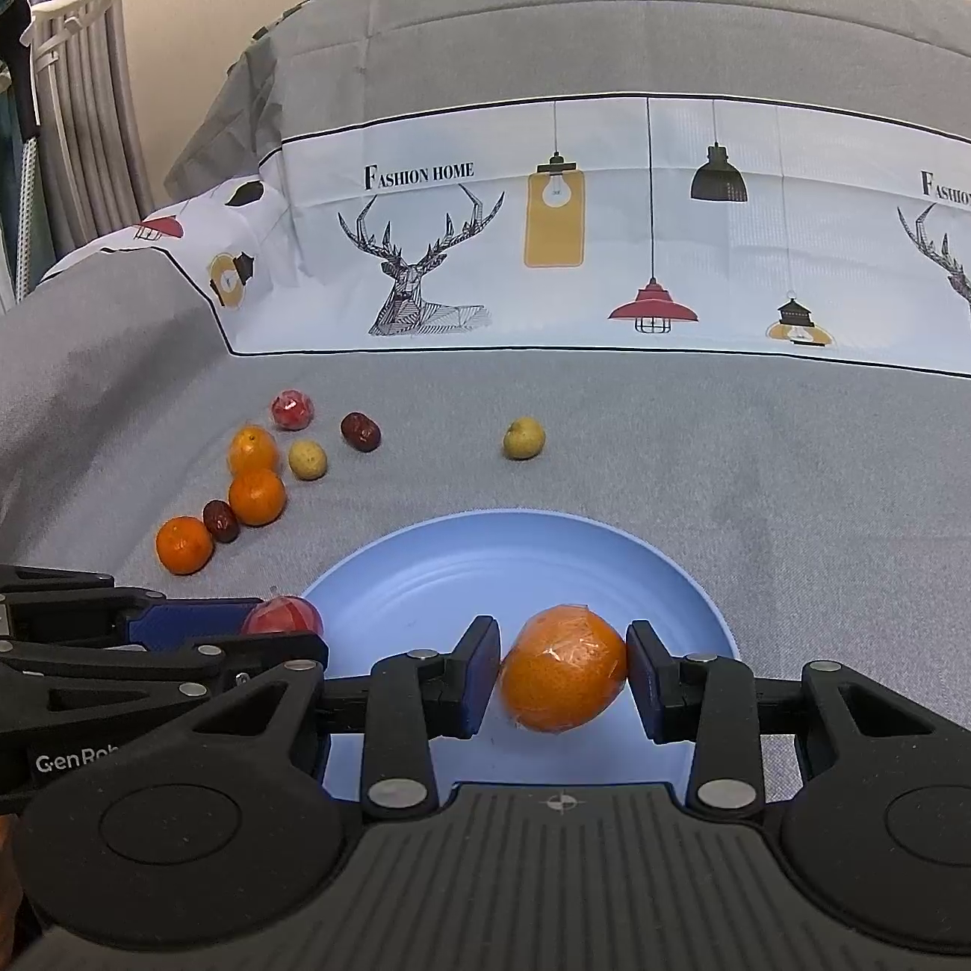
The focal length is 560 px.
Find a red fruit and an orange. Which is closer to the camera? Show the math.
Red fruit: at (284, 615), depth ≈ 17.1 cm
Orange: at (562, 676), depth ≈ 13.6 cm
Depths: 13.6 < 17.1
Closer to the camera: orange
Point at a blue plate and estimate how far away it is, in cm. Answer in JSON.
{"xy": [408, 591], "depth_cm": 26.3}
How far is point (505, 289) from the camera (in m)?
0.524
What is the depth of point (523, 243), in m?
0.525
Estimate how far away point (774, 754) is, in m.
0.186
